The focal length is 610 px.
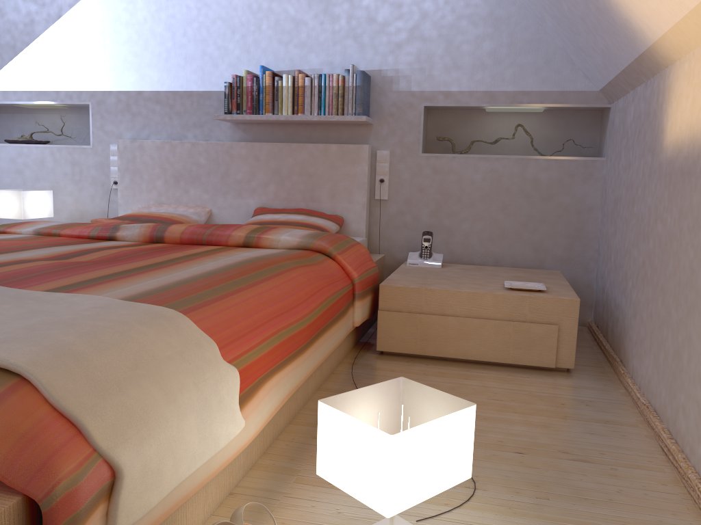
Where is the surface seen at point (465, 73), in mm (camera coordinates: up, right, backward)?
(1071, 653, -3434)

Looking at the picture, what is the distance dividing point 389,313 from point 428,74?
1.53m

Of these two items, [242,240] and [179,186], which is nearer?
[242,240]

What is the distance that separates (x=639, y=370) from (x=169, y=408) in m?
1.88

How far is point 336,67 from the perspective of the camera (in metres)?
3.60

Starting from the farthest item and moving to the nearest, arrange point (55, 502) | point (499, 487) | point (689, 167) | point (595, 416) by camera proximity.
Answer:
point (595, 416)
point (689, 167)
point (499, 487)
point (55, 502)

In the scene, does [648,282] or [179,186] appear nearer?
[648,282]

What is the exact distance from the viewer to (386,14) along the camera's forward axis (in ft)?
11.5

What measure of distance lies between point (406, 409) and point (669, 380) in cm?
99

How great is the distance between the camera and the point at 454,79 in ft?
11.3

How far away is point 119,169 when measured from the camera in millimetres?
3907

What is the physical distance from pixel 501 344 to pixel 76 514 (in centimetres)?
207

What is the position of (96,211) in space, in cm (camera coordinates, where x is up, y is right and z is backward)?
(34, -171, -410)

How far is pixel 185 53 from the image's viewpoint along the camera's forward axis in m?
3.81

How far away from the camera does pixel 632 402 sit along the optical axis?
7.49ft

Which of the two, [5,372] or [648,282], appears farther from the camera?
[648,282]

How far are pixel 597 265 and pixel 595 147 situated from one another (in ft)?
2.42

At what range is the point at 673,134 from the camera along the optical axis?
2.07 metres

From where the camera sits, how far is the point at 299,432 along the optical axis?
193cm

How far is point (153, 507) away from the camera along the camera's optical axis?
3.44ft

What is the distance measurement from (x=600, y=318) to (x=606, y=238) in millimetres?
426

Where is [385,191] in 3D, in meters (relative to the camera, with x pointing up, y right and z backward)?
(0.43, 0.21, -3.61)

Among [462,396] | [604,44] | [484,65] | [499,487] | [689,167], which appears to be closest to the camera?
[499,487]
